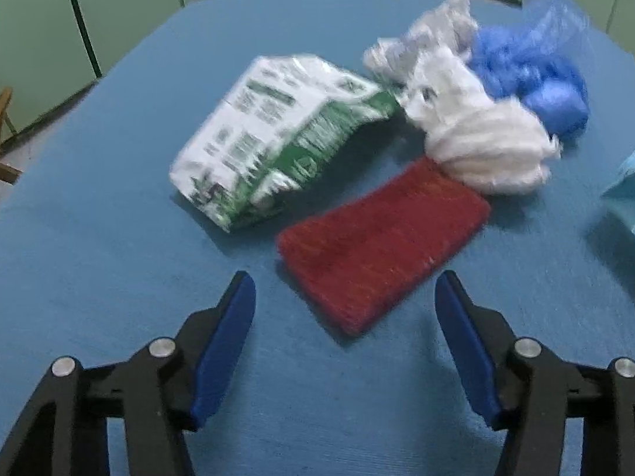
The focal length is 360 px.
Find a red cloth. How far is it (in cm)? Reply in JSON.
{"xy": [385, 246], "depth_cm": 13.7}
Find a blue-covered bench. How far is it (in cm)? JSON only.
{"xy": [109, 275], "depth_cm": 13.7}
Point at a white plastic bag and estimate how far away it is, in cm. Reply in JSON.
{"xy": [473, 124], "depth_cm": 15.3}
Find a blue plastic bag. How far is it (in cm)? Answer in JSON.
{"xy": [537, 71], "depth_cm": 18.8}
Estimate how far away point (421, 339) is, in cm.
12.3
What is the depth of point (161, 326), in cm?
12.3
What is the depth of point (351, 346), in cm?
12.2
